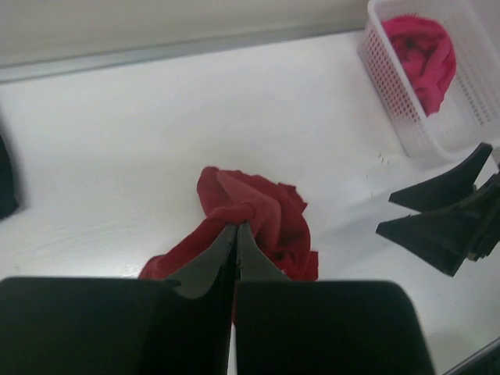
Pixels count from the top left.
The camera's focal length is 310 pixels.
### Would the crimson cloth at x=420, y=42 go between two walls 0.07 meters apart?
no

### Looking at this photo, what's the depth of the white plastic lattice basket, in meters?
0.697 meters

